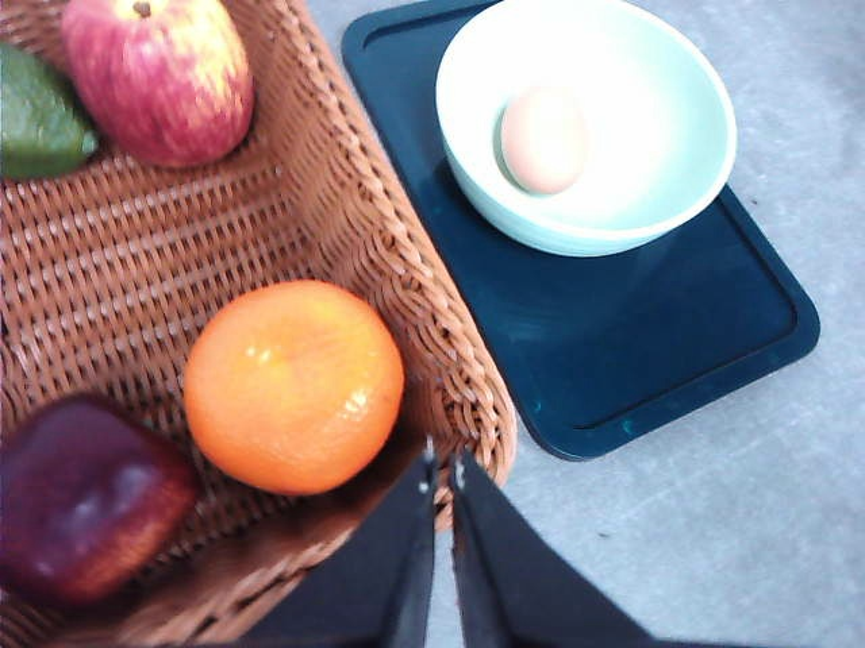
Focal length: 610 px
Operator: If the camera pans left, does the apple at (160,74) leave the frame earlier or later than whatever is at the centre right now?
Robot: later
Operator: If someone blew on the apple from the side facing away from the middle of the photo, which way would it drift in the image, left or right?
Robot: right
Operator: Which image half, left or right, should the arm drop a lid in so it is on the other side from the part of the basket at (125,253)?
Robot: right
Operator: After a quarter turn clockwise of the image, which of the orange fruit at (292,378) or the apple lies closer to the right edge?
Robot: the apple
